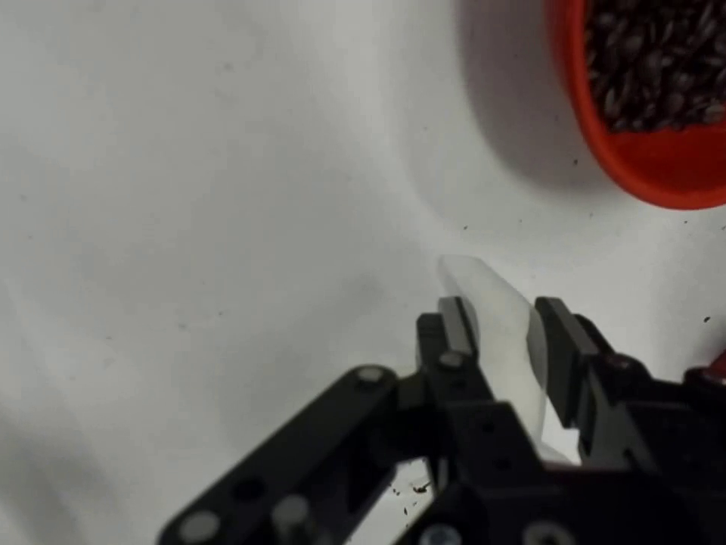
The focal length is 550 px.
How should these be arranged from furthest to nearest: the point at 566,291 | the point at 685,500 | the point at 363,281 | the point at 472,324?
1. the point at 566,291
2. the point at 363,281
3. the point at 472,324
4. the point at 685,500

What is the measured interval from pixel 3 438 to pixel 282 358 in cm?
10.2

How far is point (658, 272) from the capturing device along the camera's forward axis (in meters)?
0.286

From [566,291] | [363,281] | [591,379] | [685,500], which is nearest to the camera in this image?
[685,500]

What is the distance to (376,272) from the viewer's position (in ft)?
0.750

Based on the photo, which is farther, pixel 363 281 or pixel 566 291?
pixel 566 291

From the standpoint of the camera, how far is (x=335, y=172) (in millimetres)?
204

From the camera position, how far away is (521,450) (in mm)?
91

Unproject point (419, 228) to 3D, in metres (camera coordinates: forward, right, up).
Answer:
(0.226, 0.023, 0.018)

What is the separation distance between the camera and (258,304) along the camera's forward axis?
0.714 ft

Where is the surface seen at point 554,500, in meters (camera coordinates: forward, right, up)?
(0.078, 0.027, -0.033)

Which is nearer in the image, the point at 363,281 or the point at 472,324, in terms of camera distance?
the point at 472,324

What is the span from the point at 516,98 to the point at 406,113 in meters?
0.046

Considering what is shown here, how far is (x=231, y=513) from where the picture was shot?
8.6 centimetres

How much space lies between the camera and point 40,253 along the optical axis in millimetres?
186

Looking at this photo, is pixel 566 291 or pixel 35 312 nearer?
pixel 35 312

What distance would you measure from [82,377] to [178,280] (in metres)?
0.051

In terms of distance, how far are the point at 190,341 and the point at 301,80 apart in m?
0.105

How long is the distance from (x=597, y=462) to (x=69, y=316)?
17.3 centimetres

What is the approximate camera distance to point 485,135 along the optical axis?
0.708 feet

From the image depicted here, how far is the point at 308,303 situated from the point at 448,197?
71 millimetres

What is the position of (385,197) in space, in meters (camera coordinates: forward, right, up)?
(0.214, 0.009, 0.029)

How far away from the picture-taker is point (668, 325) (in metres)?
0.310
